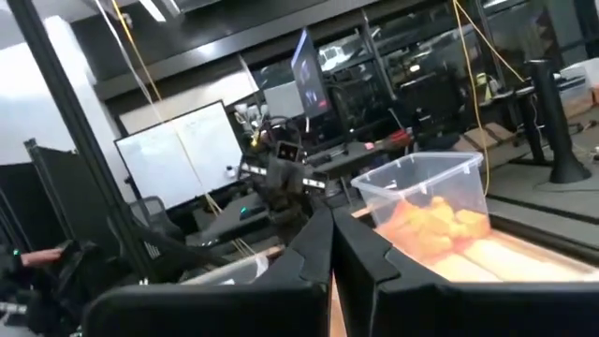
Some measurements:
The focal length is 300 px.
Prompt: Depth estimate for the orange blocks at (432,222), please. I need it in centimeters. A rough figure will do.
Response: 53 centimeters

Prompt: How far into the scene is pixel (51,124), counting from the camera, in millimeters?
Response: 3073 millimeters

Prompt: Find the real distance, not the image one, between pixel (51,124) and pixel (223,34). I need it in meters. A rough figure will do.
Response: 2.11 meters

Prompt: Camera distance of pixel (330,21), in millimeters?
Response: 4027 millimeters

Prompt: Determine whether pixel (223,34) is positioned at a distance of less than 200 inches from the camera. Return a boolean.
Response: true

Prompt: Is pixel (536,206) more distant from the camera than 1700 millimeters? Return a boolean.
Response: true

